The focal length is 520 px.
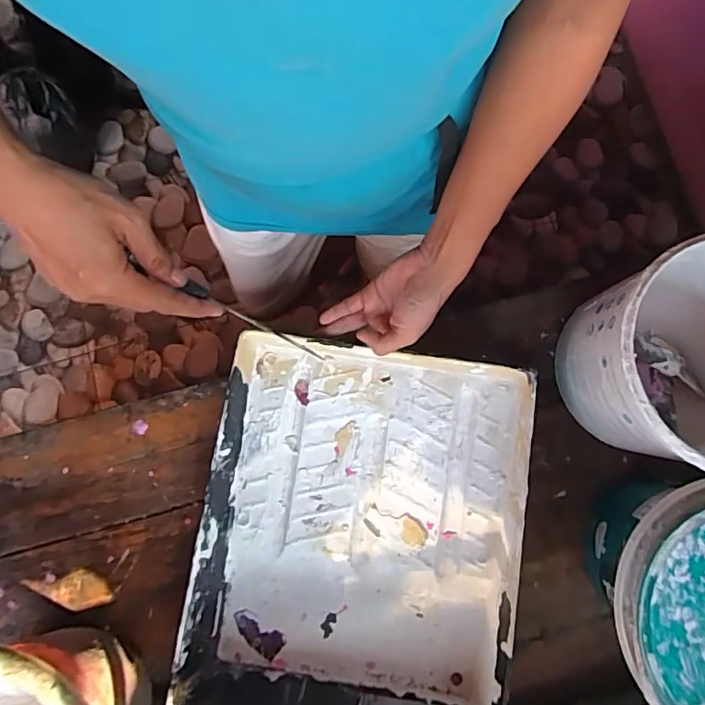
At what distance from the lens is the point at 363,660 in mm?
537

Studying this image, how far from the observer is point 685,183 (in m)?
1.228

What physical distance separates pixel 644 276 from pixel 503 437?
208 mm

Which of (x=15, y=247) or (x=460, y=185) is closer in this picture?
(x=460, y=185)

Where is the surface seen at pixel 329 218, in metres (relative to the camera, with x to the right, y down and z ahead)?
(-0.021, -0.139, 0.526)

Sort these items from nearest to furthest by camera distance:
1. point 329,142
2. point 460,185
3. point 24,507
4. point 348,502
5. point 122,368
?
point 329,142
point 460,185
point 348,502
point 24,507
point 122,368

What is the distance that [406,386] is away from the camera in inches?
20.63

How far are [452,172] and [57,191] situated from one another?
0.279 m

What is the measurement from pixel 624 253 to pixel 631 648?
110.1cm

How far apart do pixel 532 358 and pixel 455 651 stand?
0.299 metres

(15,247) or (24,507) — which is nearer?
(24,507)

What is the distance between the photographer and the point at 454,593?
52.0 centimetres

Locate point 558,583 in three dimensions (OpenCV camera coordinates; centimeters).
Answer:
(21.2, 23.3, 53.4)

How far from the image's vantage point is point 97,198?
1.077 ft

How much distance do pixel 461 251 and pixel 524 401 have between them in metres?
0.164

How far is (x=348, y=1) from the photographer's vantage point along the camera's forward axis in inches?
7.26

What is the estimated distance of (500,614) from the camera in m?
0.481

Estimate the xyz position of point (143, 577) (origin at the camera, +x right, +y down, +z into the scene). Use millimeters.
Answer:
(-207, 224, 570)

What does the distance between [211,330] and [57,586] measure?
806 mm

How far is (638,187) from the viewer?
128.1cm

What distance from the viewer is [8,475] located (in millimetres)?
589

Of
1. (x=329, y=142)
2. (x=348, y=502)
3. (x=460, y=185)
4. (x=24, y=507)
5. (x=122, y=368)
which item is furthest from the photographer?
(x=122, y=368)

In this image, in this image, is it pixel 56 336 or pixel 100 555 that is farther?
pixel 56 336
